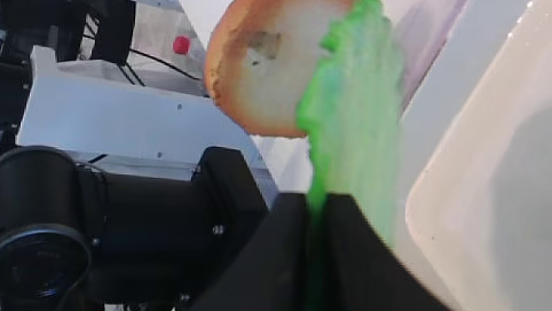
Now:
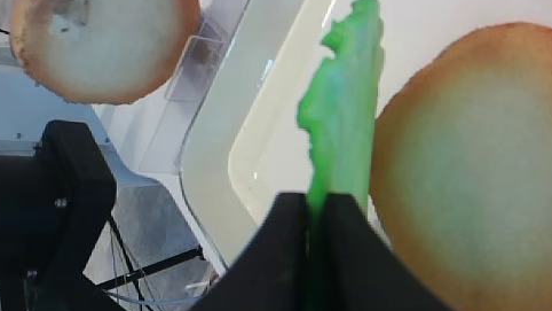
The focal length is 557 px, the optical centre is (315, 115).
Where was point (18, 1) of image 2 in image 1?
[217, 34]
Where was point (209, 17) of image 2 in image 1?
hidden
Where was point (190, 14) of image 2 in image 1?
hidden
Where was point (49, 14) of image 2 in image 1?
[244, 47]
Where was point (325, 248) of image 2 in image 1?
on the gripper
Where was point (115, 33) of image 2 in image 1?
[299, 67]
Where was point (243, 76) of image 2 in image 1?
[432, 116]
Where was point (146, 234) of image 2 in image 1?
hidden
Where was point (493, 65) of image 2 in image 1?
out of view
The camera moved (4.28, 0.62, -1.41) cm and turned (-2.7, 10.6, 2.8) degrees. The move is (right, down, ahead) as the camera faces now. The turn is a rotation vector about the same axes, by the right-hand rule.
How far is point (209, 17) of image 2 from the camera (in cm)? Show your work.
In image 1: hidden, so can't triangulate
Depth ≈ 33.2 cm
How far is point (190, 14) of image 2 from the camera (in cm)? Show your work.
In image 1: hidden, so can't triangulate
Depth ≈ 31.5 cm
